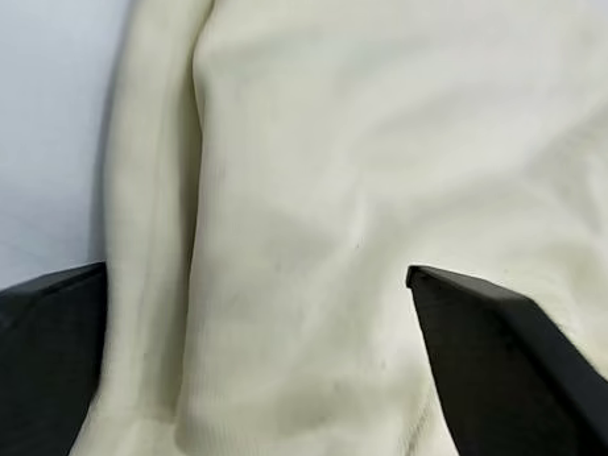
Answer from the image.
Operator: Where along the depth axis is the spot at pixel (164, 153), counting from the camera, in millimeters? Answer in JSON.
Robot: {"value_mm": 94}
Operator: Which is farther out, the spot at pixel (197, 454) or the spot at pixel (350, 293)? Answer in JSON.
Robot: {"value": "spot at pixel (350, 293)"}
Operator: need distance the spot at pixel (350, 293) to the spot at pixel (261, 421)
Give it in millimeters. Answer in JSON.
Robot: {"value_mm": 41}
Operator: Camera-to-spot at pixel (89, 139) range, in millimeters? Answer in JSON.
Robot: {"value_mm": 97}
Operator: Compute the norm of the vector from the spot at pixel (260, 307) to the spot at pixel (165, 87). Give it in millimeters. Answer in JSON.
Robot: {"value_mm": 59}
